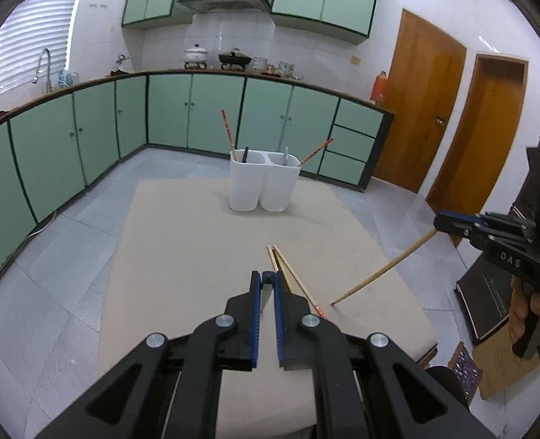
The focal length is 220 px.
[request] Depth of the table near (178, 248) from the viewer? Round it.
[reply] 0.4 m
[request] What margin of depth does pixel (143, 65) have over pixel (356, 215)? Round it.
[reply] 0.3 m
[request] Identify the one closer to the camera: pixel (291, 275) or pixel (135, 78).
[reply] pixel (291, 275)
